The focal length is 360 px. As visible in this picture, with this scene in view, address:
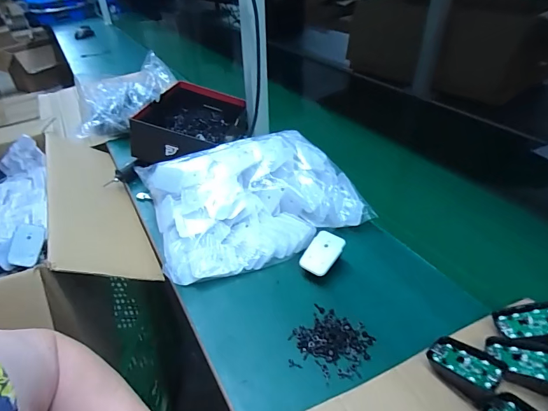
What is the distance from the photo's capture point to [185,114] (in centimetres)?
89.0

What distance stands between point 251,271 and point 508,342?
32.9 cm

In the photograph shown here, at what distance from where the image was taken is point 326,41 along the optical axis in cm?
167.2

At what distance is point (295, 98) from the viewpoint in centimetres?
112.9

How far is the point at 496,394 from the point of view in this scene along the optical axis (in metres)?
0.387

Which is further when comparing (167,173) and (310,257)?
(167,173)

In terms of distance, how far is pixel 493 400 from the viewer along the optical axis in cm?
38.4

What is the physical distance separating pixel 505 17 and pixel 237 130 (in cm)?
71.6

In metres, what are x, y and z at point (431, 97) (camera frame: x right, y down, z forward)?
(0.459, -0.318, 1.089)

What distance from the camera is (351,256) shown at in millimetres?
566

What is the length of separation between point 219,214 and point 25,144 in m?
0.563

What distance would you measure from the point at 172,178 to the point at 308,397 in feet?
1.318

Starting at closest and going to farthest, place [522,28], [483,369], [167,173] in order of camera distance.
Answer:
[483,369] < [167,173] < [522,28]

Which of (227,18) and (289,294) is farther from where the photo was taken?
(227,18)

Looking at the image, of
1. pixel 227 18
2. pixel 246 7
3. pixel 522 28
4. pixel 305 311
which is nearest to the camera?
pixel 305 311

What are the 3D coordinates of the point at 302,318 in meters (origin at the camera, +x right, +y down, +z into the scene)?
(0.036, 0.150, 0.480)

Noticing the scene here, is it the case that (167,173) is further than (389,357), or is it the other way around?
(167,173)

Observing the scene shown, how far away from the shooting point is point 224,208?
1.868 ft

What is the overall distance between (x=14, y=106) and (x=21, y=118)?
130 millimetres

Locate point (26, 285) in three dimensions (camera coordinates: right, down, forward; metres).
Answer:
(-0.333, 0.108, 0.459)

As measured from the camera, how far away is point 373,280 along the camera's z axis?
21.25 inches

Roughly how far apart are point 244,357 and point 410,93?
956mm

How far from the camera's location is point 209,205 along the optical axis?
571 millimetres
